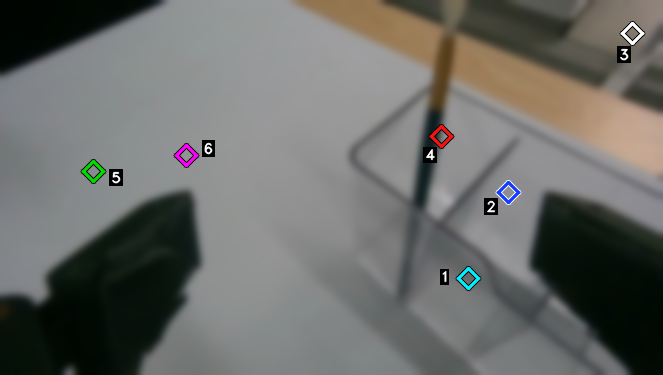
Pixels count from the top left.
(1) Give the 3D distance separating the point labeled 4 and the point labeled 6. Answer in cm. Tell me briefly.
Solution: Around 20.1 cm.
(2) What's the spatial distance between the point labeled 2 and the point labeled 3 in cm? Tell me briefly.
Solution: I get 177.8 cm.
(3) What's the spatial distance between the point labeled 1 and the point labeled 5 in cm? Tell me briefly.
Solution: Roughly 28.8 cm in a straight line.
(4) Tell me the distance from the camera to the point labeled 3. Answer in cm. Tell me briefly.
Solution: 137.3 cm, roughly.
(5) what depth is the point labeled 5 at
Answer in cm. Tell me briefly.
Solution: 27.2 cm or so.
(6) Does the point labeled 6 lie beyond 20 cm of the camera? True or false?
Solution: true
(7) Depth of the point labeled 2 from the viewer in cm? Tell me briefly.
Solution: 16.1 cm from the camera.
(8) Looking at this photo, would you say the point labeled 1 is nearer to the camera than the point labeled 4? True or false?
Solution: true
